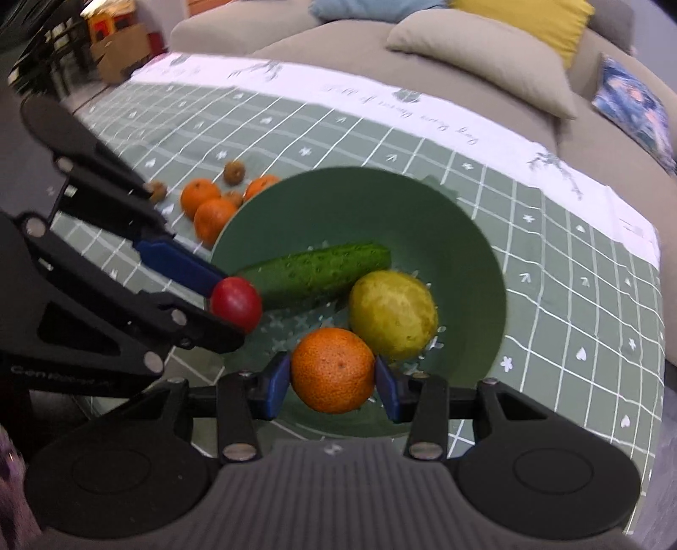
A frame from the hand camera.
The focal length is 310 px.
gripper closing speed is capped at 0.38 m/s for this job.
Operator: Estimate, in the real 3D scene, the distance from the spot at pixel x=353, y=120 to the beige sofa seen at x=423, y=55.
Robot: about 35.6 cm
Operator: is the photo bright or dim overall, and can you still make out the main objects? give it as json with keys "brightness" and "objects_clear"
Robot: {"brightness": "somewhat dim", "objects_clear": true}
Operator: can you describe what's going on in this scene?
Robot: two dark grippers with blue fingertips are working over a green bowl on a table, one holding an orange and the other a small red round item. a cucumber and a yellowish fruit are also there, with more small fruit on the patterned tablecloth. behind the table is a beige sofa with several cushions.
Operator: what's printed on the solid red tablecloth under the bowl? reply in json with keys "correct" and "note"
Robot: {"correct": false, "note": "the tablecloth isn't solid red, it's grey-green with white lines and small white shapes, plus a white border"}
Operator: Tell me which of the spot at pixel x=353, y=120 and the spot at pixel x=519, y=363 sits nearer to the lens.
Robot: the spot at pixel x=519, y=363
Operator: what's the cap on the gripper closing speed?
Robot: 0.38 m/s
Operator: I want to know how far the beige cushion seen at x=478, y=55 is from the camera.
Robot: about 48.6 cm
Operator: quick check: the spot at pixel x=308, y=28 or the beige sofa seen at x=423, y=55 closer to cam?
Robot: the beige sofa seen at x=423, y=55
